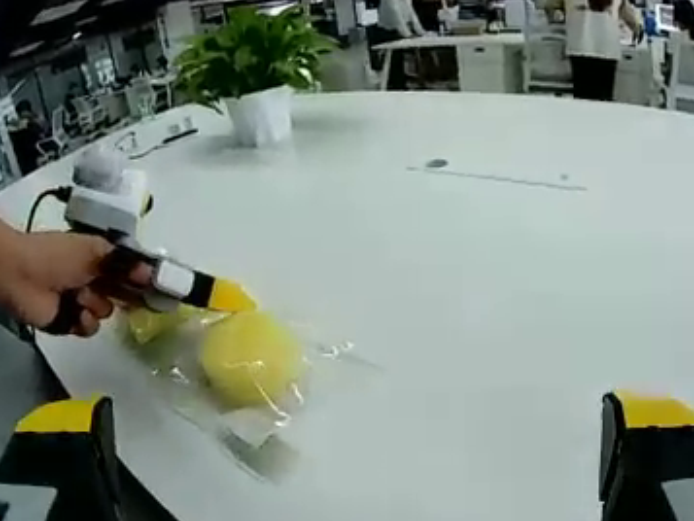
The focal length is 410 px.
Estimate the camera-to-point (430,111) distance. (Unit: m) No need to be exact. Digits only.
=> 1.0
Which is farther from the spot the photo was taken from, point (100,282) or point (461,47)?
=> point (461,47)
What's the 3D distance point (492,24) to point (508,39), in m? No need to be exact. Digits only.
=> 1.1
